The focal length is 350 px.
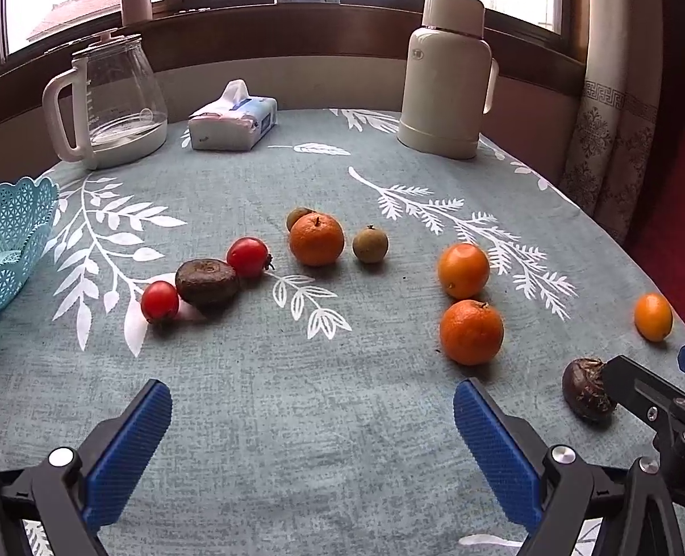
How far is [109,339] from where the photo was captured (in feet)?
0.61

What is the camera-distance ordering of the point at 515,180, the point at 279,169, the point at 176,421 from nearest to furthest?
the point at 176,421
the point at 279,169
the point at 515,180

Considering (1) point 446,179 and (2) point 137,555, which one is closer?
(2) point 137,555

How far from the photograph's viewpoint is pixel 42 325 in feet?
0.61

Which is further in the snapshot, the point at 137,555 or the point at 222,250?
the point at 222,250

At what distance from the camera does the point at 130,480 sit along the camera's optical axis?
0.07 metres

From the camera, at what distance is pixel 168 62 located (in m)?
0.53

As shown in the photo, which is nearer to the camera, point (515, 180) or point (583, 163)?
point (515, 180)

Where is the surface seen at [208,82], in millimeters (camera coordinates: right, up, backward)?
(-257, 392, -580)

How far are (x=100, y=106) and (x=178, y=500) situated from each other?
50.2 cm

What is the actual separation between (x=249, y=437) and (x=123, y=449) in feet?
0.28

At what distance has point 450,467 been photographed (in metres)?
0.14

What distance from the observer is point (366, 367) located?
0.19 metres

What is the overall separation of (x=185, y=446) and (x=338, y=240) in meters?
0.17

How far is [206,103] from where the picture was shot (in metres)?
0.60

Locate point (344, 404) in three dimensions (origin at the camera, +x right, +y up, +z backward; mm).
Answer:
(2, -64, -170)

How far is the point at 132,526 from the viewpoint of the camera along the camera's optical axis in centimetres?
10.4

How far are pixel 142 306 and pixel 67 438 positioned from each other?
0.315 ft

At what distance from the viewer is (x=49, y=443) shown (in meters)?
0.12

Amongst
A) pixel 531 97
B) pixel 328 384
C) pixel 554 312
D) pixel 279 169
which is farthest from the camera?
pixel 531 97

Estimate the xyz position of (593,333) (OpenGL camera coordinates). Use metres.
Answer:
(0.197, -0.041, -0.218)

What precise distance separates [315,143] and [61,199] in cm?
34.6

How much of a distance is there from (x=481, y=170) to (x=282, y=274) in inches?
12.89
